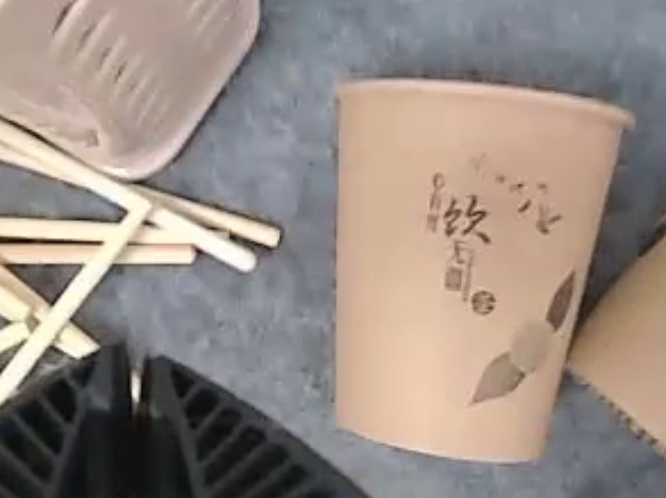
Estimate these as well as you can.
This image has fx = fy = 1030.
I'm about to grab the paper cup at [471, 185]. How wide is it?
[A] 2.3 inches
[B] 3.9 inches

[A] 2.3 inches

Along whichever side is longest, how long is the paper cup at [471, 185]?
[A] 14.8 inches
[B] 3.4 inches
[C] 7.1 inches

[B] 3.4 inches

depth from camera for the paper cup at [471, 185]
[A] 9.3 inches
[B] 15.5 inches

[A] 9.3 inches

